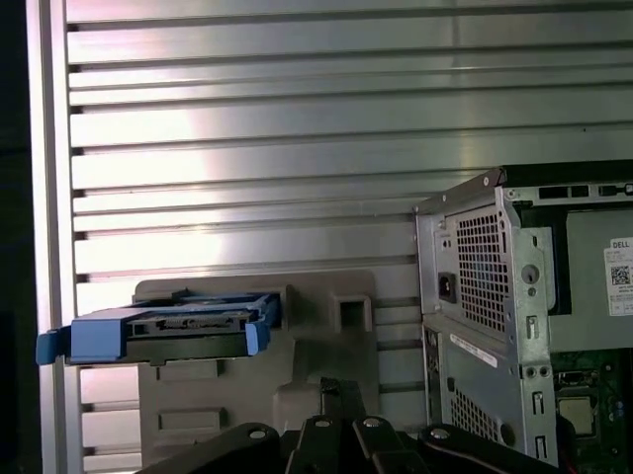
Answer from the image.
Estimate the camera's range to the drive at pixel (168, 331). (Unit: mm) 209 mm
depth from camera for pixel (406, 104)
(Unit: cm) 37.3 cm
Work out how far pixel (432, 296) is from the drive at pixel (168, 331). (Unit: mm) 233 mm
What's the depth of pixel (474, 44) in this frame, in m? 0.376 m
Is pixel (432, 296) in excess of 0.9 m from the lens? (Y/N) N
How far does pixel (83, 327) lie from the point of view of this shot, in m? 0.203 m
